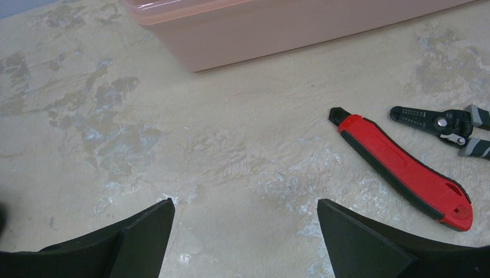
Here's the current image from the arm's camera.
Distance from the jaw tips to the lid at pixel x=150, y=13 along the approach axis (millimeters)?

139

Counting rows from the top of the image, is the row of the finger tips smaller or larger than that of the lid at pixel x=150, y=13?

larger

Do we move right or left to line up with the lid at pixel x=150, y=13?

left

